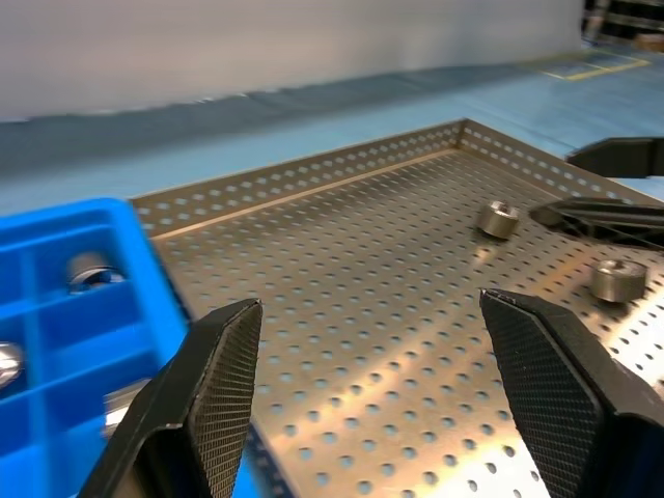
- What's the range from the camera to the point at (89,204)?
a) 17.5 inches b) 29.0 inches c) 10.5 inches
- c)
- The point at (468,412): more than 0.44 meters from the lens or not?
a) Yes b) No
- b)
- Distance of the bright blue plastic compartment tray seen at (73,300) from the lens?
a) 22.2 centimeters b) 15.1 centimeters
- a)
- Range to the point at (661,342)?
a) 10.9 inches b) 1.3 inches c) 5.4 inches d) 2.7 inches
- a)
